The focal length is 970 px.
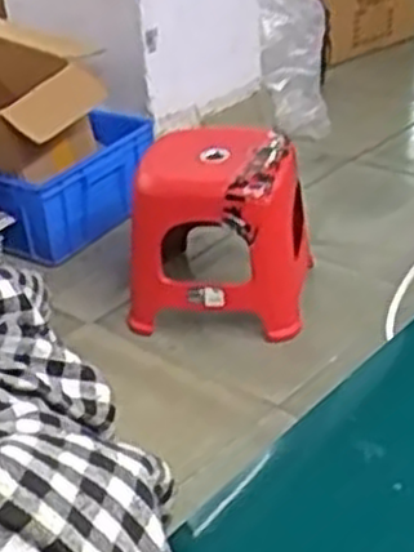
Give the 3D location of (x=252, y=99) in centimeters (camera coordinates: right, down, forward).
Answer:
(9.6, -37.7, 212.6)

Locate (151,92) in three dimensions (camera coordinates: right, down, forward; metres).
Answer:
(-0.111, -0.364, 1.955)

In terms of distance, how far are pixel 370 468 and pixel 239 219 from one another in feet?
3.907

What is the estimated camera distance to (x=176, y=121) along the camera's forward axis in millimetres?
1988

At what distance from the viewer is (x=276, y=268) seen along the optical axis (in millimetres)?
1528

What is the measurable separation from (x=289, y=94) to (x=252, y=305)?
81.8 cm

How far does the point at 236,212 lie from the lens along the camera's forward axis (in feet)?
4.801

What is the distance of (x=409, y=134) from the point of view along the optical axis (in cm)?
256.9

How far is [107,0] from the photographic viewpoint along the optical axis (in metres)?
1.812

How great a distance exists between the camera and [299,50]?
2176 mm

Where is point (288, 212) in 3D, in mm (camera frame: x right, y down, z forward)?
(129, -101, 1568)

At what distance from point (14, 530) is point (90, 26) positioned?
5.615 ft

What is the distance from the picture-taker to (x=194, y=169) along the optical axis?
1.563 m

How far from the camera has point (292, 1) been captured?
215.6 centimetres

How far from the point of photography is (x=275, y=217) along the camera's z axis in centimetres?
152.6
